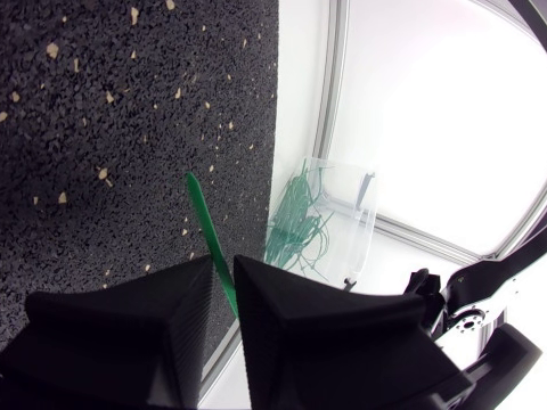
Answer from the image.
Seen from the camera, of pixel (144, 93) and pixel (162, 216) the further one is pixel (162, 216).
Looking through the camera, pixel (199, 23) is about 110 millimeters away.
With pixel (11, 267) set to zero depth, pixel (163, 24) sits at 32 millimeters.
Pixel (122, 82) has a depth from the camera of 84 millimeters.
